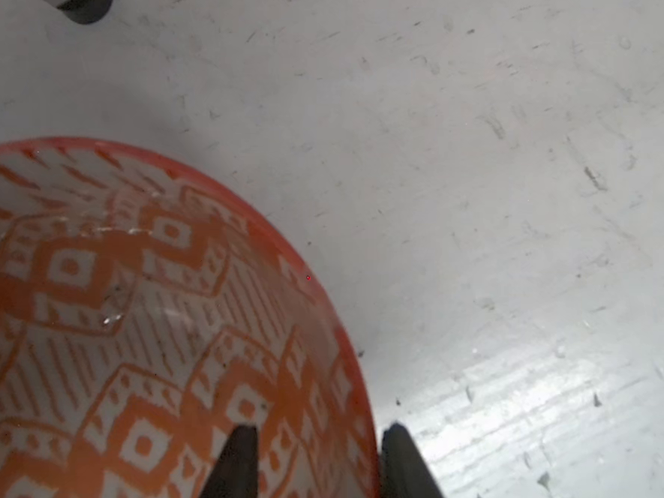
The range from the camera to point <581, 202> is 5.8 inches.
The z-distance from the camera to point <308, 26> is 5.5 inches.
The actual distance between point <572, 470> and point <457, 301> is close to 2.1 inches.
Along the camera's viewing axis, point <558, 64> is 5.6 inches out.
The z-distance from the camera to point <108, 52> is 5.5 inches.
The distance between the lens and point <610, 212> is 5.8 inches.
Between point <610, 212> and point <581, 202>, the distance is 0.3 inches.
